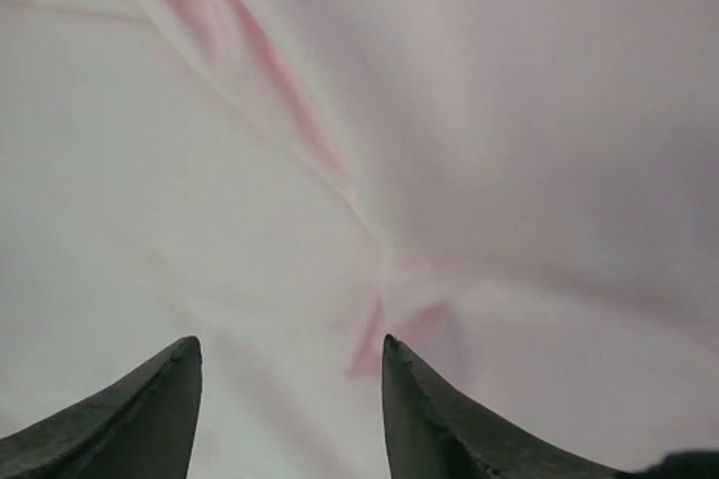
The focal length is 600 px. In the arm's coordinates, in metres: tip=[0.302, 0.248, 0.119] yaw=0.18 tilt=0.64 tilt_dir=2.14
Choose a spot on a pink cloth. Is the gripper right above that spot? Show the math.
Pink cloth: pixel (286, 142)
Spot straight below the gripper: (370, 252)
Offset right in the image ≈ -0.036 m
Offset up in the image ≈ 0.044 m
Image right, in the arm's axes = (cos(yaw), sin(yaw)) = (cos(0.18), sin(0.18)) = (0.984, 0.179)
Image up, in the arm's axes = (-sin(yaw), cos(yaw)) = (-0.179, 0.984)
Move = offset right · image right + offset up · image up = -0.036 · (0.984, 0.179) + 0.044 · (-0.179, 0.984) = (-0.043, 0.037) m
New position = tip + move = (0.302, 0.248) + (-0.043, 0.037) = (0.259, 0.285) m
Length of the move = √((-0.043)² + 0.037²) = 0.057 m
Lined up (within 0.02 m)? 0.057 ≥ 0.02, so no
